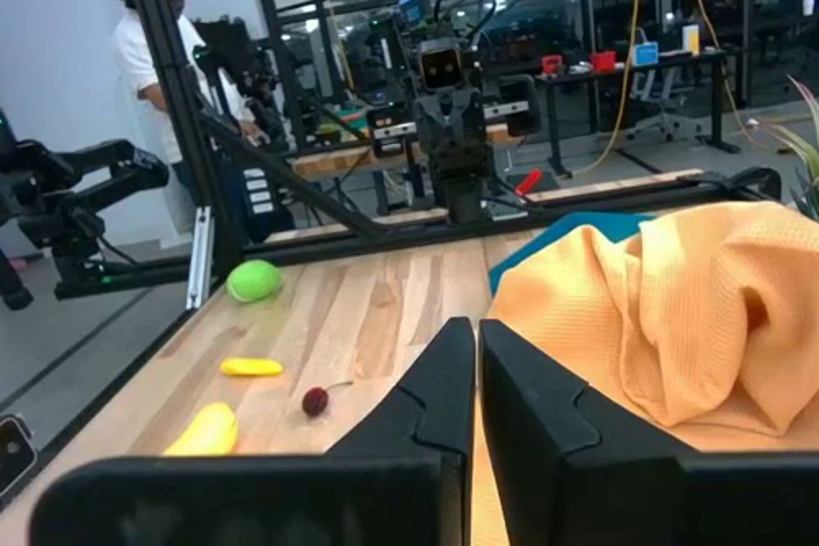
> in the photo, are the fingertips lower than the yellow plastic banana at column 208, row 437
no
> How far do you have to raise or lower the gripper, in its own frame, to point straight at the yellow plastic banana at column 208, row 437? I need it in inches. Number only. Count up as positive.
-8.2
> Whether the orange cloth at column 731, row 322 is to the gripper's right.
yes
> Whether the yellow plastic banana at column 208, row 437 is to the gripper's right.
no
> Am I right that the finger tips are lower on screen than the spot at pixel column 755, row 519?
no
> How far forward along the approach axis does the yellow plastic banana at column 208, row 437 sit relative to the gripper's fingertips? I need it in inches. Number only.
8.4
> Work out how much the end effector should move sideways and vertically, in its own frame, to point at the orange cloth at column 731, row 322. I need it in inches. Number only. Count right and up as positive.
[6.4, -3.8]
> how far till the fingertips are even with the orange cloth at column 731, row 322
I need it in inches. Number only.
7.1
